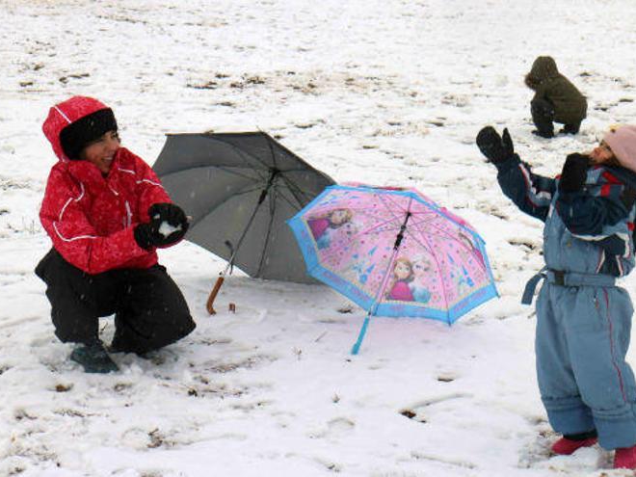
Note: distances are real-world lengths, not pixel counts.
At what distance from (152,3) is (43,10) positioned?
7.84 feet

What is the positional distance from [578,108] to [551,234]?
247 inches

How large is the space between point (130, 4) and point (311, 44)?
4.76 m

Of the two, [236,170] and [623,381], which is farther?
[236,170]

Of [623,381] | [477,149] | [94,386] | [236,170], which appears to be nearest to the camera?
[623,381]

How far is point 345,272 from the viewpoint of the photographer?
15.1 feet

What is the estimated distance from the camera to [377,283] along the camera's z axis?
4532 millimetres

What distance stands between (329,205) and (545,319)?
1.52 metres

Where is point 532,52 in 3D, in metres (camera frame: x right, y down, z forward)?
(3.77, -3.27, 14.10)

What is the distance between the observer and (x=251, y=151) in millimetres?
4817

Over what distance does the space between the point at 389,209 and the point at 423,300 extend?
1.80ft

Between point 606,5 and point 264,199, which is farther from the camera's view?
point 606,5

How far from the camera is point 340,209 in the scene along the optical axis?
4.63 meters

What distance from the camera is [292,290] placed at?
214 inches

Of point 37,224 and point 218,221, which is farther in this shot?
point 37,224

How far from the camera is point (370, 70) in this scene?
41.2 ft

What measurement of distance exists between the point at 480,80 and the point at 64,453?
993cm

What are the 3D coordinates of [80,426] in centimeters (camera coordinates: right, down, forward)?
(-109, 86, 374)

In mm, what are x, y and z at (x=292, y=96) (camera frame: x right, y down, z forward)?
(-343, -1911, 10896)

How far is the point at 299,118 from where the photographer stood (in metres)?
9.91

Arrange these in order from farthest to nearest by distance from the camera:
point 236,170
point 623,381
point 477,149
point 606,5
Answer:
point 606,5 > point 477,149 > point 236,170 > point 623,381

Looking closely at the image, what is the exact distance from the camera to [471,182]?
25.9 ft

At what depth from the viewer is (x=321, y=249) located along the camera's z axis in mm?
4677
